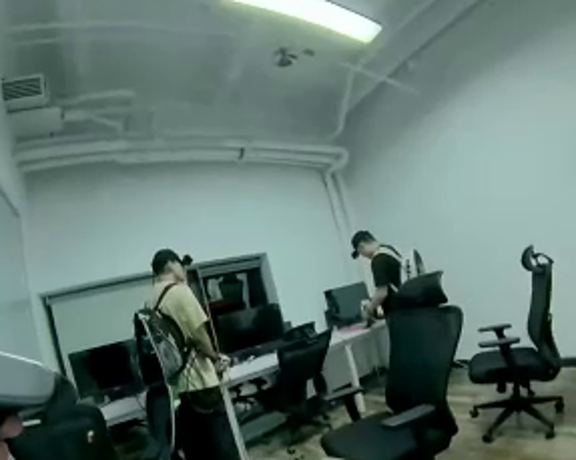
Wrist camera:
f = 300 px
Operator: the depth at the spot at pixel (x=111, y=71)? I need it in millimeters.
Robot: Depth: 2520 mm.
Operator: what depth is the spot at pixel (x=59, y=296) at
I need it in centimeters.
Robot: 235.4 cm or so.
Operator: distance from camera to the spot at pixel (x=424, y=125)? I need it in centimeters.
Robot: 320.2 cm or so.
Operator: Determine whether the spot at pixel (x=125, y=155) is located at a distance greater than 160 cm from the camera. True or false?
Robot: true
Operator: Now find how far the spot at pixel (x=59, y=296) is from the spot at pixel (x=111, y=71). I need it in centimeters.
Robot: About 205.0 cm apart.
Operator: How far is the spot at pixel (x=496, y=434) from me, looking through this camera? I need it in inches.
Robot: The camera is 56.4 in from the spot at pixel (x=496, y=434).
